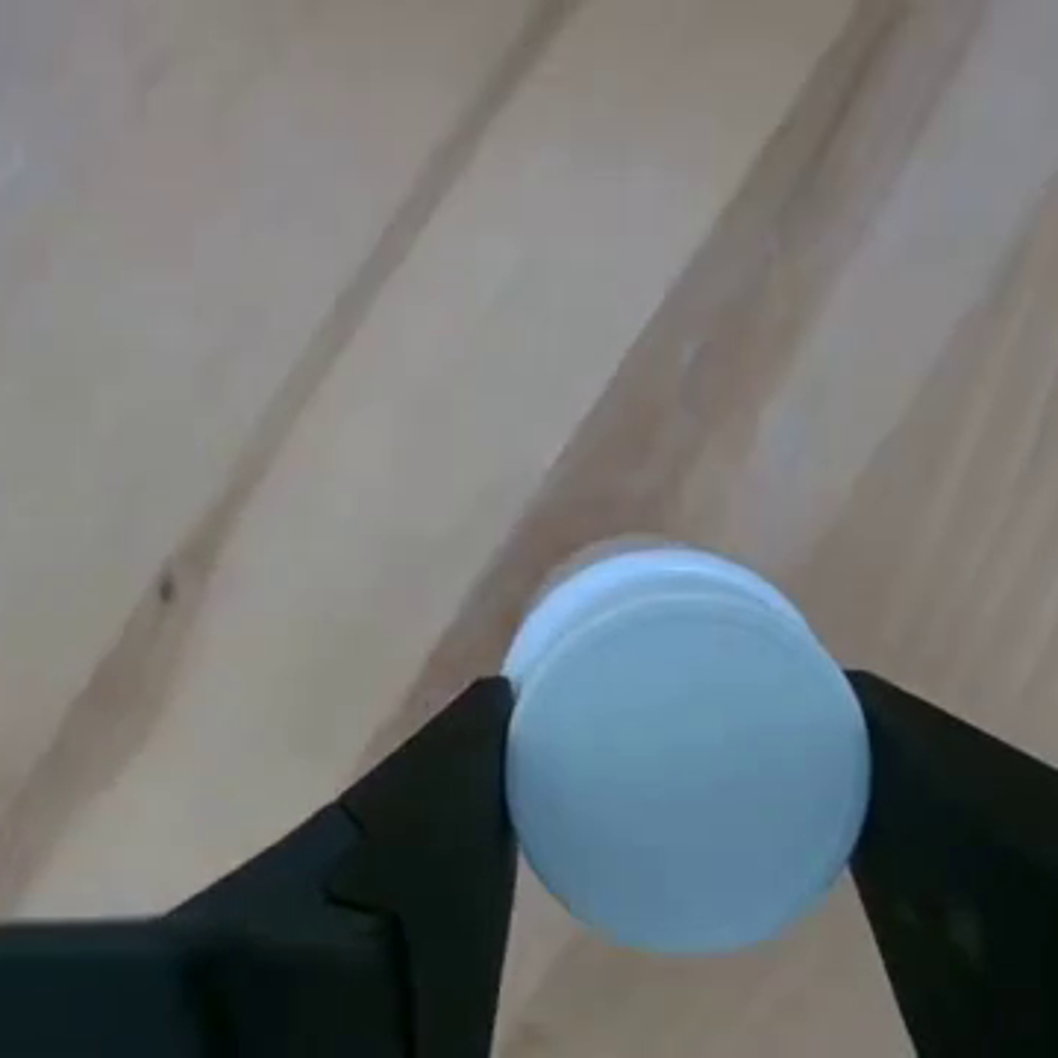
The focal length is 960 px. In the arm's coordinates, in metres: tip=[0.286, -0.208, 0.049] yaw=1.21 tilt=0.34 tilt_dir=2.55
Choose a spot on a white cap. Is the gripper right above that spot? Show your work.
White cap: pixel (683, 747)
Where the gripper would land: (665, 704)
Gap right in the image ~ -0.002 m
Gap up in the image ~ -0.001 m
Image right, in the arm's axes = (cos(yaw), sin(yaw)) = (cos(1.21), sin(1.21)) = (0.353, 0.936)
Image up, in the arm's axes = (-sin(yaw), cos(yaw)) = (-0.936, 0.353)
Move = gap right * image right + gap up * image up = -0.002 * (0.353, 0.936) + (-0.001) * (-0.936, 0.353) = (0.000, -0.002) m
New position = tip + move = (0.286, -0.208) + (0.000, -0.002) = (0.286, -0.210) m
Length of the move = sqrt(0.000**2 + (-0.002)**2) = 0.002 m
Lined up (within 0.02 m)? 0.002 < 0.02, so yes
